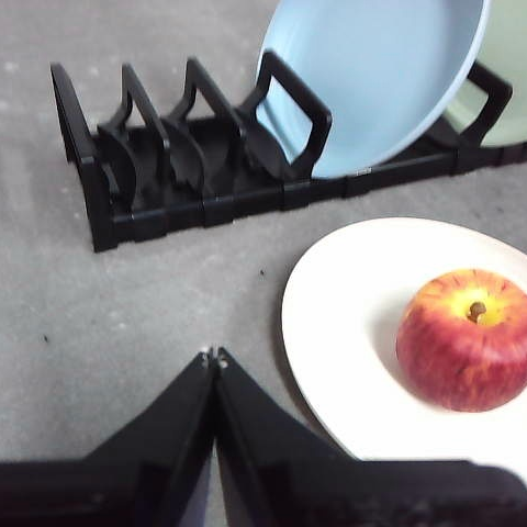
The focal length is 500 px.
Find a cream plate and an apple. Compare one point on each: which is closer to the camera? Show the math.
Cream plate: at (369, 331), depth: about 30.8 cm
Apple: at (472, 342), depth: about 24.2 cm
Depths: 24.2 < 30.8
Closer: apple
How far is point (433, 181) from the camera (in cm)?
43.0
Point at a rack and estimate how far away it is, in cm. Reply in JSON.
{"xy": [216, 165], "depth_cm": 39.0}
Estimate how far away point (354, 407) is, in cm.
27.0
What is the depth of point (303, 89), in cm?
36.6
